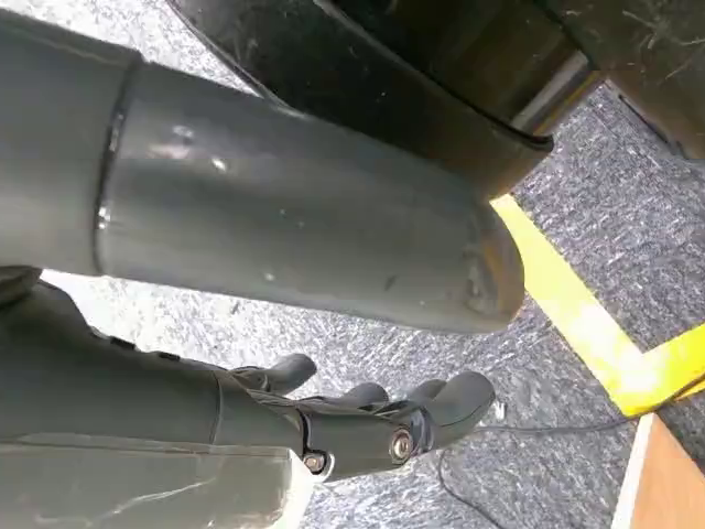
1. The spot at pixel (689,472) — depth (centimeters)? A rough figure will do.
48 centimetres
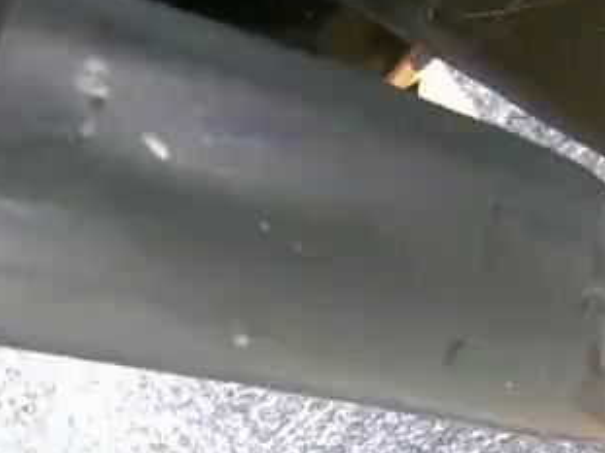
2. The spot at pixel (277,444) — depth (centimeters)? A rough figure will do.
78 centimetres
